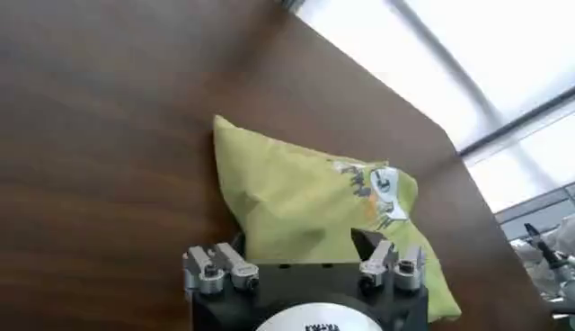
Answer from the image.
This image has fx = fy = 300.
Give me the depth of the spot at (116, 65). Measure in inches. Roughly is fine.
roughly 9 in
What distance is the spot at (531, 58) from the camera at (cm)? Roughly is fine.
roughly 99 cm
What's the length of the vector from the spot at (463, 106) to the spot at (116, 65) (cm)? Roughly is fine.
roughly 125 cm
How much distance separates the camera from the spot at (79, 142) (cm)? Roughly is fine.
roughly 19 cm
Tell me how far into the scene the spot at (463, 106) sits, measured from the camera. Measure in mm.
roughly 1157 mm
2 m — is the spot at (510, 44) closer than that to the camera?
yes
